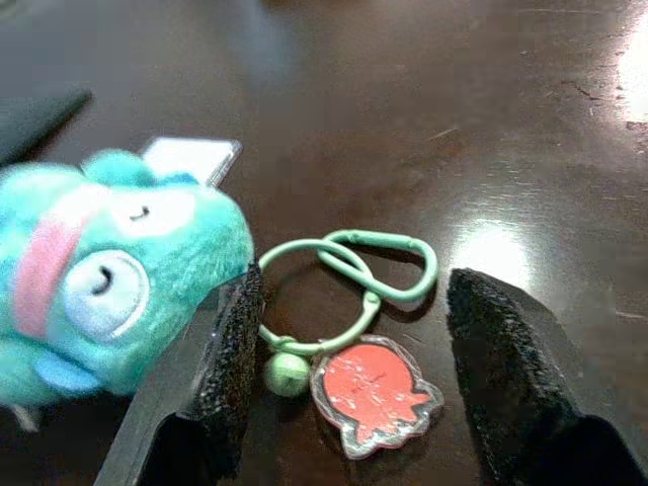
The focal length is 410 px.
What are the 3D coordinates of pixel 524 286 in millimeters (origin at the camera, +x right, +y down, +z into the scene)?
(55, 12, 112)

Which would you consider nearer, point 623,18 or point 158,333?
point 158,333

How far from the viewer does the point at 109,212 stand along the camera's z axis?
10.8cm

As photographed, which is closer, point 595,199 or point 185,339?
point 185,339

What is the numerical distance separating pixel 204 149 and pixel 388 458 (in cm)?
14.7

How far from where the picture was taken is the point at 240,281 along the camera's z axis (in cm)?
9.9

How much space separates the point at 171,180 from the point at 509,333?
0.339 ft

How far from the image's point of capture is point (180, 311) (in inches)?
3.83

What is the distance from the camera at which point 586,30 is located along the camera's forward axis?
17.6 cm

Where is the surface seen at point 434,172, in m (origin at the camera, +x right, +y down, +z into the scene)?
(0.040, -0.025, 0.146)

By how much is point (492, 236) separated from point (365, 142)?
6.3cm

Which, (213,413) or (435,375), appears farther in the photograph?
(435,375)

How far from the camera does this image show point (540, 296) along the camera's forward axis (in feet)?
0.360

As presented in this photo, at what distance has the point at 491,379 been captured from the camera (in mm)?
84

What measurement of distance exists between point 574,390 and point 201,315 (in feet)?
0.226

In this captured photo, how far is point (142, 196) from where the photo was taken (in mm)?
117

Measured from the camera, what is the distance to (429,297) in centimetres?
11.8

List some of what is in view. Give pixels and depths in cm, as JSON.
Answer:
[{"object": "red flat charm", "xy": [375, 389], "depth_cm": 9.7}]
